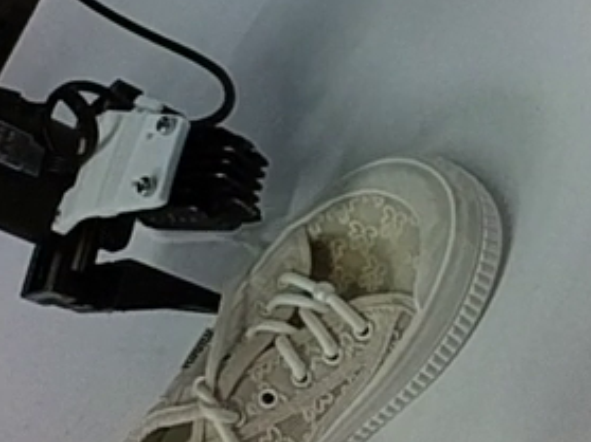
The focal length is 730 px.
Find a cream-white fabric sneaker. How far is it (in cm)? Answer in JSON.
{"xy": [371, 288], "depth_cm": 32.0}
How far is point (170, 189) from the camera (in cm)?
25.6
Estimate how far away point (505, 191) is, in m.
0.359
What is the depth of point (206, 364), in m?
0.294
